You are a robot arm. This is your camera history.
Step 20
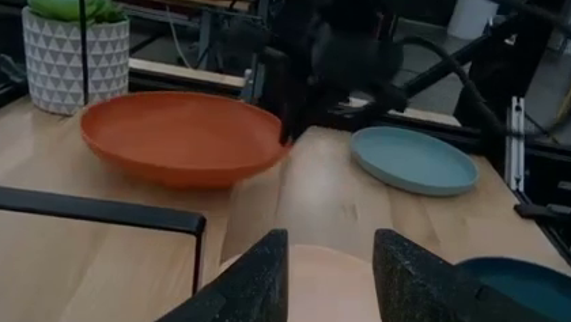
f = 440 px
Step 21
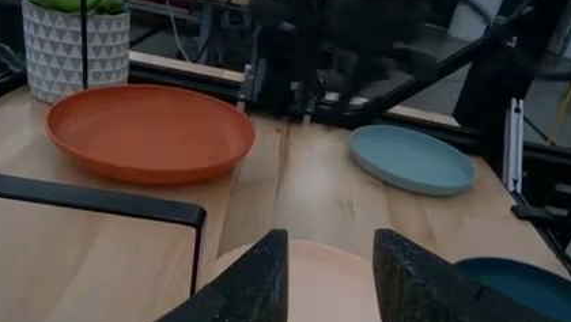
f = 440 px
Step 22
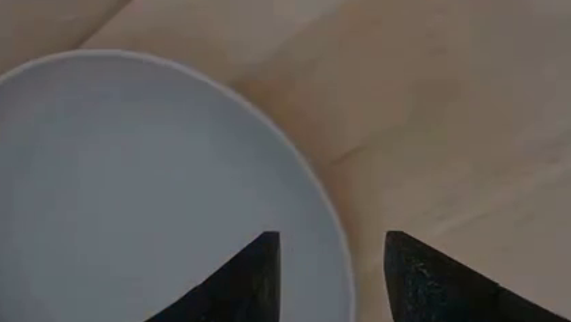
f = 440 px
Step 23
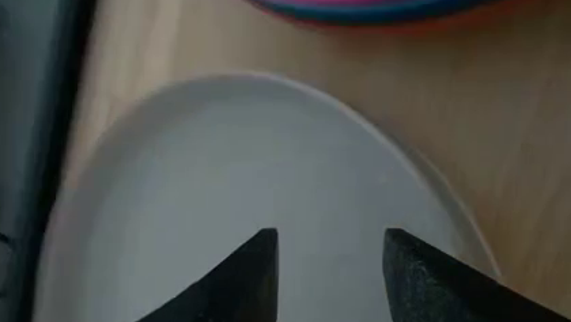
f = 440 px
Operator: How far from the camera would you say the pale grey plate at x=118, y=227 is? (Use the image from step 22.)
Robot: 0.207 m
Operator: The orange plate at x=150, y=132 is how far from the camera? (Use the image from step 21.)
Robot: 0.506 m
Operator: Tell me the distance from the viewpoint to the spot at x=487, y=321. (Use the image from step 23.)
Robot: 0.061 m
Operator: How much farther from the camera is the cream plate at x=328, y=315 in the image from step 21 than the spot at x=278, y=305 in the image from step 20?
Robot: 0.284 m
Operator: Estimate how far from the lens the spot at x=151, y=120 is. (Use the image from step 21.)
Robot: 0.522 m
